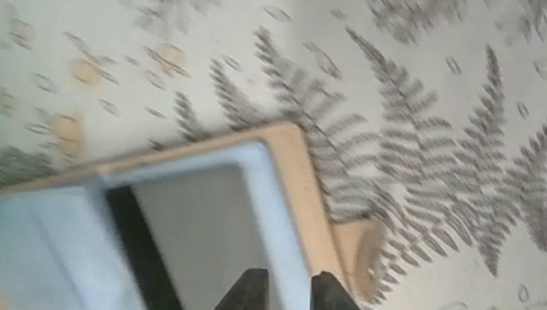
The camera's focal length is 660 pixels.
(1) What is the true 3D distance from the spot at pixel 287,58 to the spot at pixel 474,280 (centimeters)? A rough figure will do.
Solution: 10
(2) How far off is the spot at pixel 412,211 from whoever took this picture (centimeters)? A rough figure will do.
Solution: 22
(3) How far back from the lens is the spot at pixel 474,280 (centimeters)? A rough figure will do.
Solution: 23
